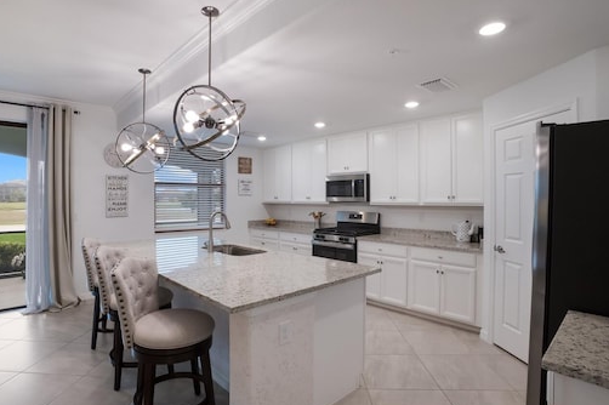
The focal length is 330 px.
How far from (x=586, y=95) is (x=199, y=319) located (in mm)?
2936

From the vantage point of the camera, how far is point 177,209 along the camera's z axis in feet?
17.6

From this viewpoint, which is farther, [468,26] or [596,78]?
[596,78]

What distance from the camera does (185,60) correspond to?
8.96ft

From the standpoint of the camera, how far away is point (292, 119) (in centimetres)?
413

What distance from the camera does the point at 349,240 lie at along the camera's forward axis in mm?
4471

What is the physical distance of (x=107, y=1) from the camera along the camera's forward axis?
196cm

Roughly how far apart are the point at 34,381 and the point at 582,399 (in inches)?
127

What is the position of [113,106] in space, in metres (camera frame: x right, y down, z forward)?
(-2.59, -1.31, 4.31)

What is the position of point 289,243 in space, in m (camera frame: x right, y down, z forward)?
(-0.27, 0.66, 5.47)

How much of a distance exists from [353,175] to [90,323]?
12.3ft

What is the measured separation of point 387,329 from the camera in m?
3.62

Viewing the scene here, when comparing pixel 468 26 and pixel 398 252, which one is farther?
pixel 398 252

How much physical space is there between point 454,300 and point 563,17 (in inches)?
107

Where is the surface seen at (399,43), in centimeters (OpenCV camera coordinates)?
(59, -101, 211)

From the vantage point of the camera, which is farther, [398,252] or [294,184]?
[294,184]

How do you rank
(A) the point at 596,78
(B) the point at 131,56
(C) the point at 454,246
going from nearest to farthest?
(A) the point at 596,78
(B) the point at 131,56
(C) the point at 454,246

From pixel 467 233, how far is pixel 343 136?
7.00 ft

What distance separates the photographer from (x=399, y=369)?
2.77 meters

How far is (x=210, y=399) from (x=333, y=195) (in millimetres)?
3539

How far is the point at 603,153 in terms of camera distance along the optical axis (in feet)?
4.43

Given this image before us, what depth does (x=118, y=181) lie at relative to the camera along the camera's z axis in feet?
14.7

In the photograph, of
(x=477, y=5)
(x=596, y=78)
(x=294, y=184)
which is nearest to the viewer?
(x=477, y=5)
